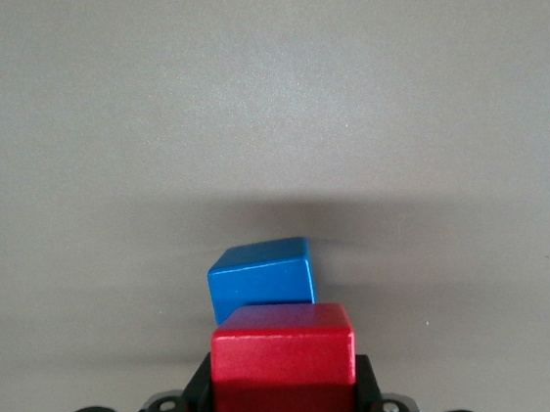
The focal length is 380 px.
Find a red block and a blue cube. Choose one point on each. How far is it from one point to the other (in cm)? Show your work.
Red block: pixel (284, 383), depth ≈ 13.5 cm
Blue cube: pixel (261, 280), depth ≈ 18.2 cm
Difference in the image plane ≈ 3.5 cm
Depth difference = 18.2 − 13.5 = 4.7 cm
Total distance = √(difference in the image plane² + depth difference²) = √(3.5² + 4.7²) = 5.9 cm
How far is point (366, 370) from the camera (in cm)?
14.0
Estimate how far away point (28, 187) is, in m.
0.215
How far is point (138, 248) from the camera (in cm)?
22.4
